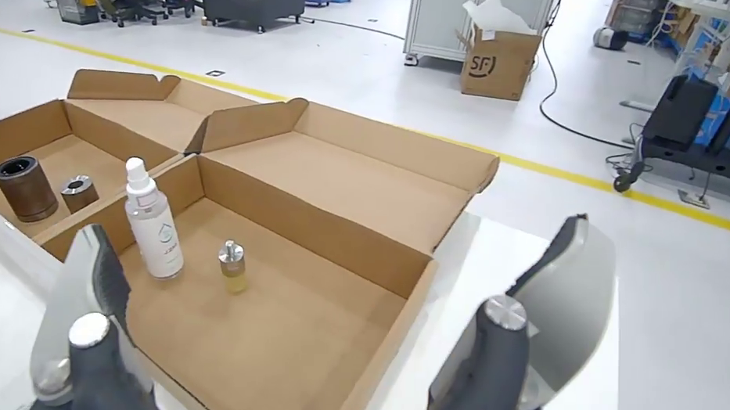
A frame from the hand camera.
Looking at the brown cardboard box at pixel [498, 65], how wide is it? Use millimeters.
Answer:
I'd say 395 mm.
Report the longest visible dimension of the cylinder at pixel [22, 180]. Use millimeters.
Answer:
Around 85 mm, longest side.
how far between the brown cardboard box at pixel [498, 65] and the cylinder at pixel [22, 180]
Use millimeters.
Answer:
~2492 mm
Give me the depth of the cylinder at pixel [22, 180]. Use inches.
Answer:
17.1 in, roughly.
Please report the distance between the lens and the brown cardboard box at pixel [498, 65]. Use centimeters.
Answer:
Estimated at 226.3 cm.
